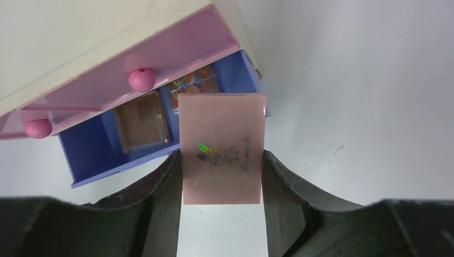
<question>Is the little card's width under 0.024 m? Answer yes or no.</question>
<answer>no</answer>
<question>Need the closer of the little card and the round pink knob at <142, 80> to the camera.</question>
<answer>Closer: the little card</answer>
